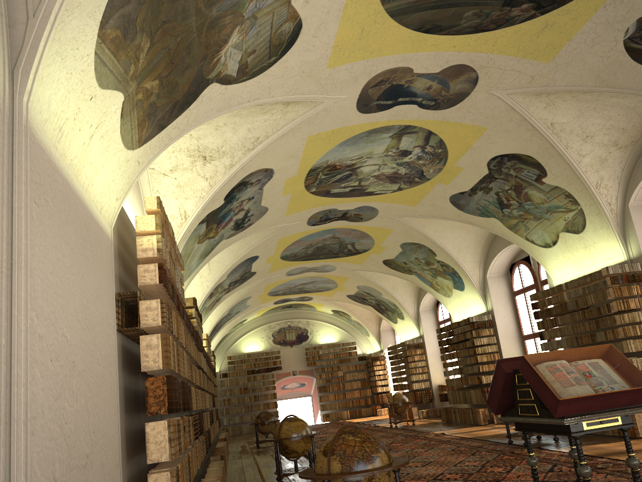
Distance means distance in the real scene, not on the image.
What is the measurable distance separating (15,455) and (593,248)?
564 inches

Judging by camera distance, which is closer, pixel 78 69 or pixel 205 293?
pixel 78 69

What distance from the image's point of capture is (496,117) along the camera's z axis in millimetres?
12293

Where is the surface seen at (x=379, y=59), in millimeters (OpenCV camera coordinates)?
(1043, -3428, 9894)

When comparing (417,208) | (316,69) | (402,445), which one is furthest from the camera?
(417,208)

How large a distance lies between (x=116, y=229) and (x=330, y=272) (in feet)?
63.7

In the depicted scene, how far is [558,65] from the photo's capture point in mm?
10364

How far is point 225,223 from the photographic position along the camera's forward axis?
14086mm

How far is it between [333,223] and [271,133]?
339 inches

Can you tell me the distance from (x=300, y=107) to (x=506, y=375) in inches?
245

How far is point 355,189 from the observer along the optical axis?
16.5 meters

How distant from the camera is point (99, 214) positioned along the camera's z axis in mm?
6456

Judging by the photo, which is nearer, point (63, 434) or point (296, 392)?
point (63, 434)

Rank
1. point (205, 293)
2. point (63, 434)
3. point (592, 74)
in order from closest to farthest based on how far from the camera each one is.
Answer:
point (63, 434)
point (592, 74)
point (205, 293)

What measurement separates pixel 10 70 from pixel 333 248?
1905 centimetres

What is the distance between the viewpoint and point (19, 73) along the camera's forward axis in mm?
4107

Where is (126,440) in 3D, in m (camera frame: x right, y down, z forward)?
(-2.57, 2.49, 7.33)

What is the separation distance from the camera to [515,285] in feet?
67.8

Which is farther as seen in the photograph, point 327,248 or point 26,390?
point 327,248

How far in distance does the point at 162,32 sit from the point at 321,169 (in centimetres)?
856

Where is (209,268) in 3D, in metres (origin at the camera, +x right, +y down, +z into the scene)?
(-3.77, 0.57, 18.74)

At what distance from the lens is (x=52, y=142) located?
4.77 m

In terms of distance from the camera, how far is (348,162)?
1431 centimetres
